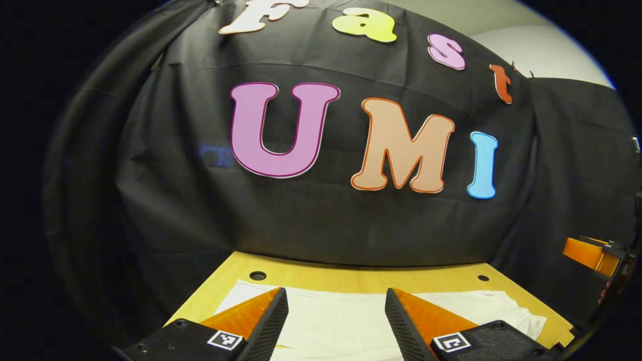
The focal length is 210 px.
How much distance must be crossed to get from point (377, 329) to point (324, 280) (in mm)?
243

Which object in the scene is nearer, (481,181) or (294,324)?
(294,324)

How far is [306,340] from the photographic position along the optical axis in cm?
29.1

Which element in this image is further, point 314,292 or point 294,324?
point 314,292

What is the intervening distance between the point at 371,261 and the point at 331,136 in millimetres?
455

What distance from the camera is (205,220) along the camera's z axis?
2.069 feet

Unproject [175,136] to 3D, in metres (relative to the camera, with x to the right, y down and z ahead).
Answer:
(-0.504, -0.185, 0.564)

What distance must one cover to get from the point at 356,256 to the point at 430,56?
0.81 meters

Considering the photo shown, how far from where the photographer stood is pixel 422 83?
509 millimetres

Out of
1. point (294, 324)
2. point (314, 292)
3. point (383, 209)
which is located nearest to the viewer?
point (294, 324)

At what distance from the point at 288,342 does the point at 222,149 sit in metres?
0.60

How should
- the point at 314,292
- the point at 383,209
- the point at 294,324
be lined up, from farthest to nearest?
1. the point at 383,209
2. the point at 314,292
3. the point at 294,324

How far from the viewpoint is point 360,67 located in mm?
513

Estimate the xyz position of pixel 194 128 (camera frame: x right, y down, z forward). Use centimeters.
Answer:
(-41.9, -20.4, 56.4)

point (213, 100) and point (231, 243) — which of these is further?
point (231, 243)

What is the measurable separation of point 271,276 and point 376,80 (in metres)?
0.72

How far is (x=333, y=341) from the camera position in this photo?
0.29m

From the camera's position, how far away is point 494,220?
55.3 cm

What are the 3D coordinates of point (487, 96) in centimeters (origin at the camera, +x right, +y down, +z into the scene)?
(58.2, -37.6, 50.2)

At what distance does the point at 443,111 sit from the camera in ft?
1.69

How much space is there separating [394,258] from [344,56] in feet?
2.44

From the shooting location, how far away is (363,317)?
0.36 m

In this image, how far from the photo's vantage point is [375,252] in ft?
1.95
